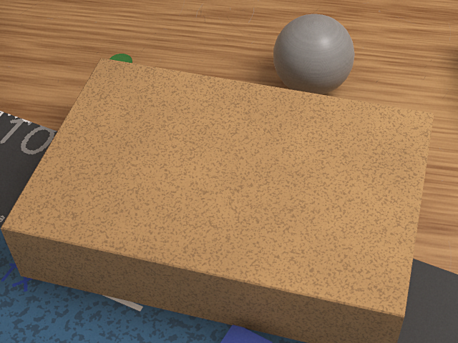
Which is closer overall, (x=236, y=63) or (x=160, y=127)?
(x=160, y=127)

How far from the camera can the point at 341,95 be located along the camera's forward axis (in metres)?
0.545

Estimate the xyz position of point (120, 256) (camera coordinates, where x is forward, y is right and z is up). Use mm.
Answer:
(402, -57, -45)

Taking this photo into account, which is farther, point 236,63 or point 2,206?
point 236,63

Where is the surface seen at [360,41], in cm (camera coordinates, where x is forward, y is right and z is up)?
(58.4, 10.1, 10.1)

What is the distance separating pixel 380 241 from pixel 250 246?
0.226ft

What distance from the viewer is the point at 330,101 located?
471 millimetres

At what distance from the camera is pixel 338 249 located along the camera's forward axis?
0.398 m

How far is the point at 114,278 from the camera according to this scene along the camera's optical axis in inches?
16.56

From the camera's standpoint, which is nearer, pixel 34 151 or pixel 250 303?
pixel 250 303

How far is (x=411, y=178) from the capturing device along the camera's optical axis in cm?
42.8

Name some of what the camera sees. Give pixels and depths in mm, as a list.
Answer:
- box (230, 203): 420 mm

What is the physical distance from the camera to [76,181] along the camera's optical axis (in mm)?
434

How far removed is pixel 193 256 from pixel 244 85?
0.134 meters

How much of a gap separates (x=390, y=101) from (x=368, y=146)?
106mm

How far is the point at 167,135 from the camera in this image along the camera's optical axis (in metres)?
0.456

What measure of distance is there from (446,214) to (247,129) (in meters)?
0.135

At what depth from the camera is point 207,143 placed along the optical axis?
45.0 centimetres
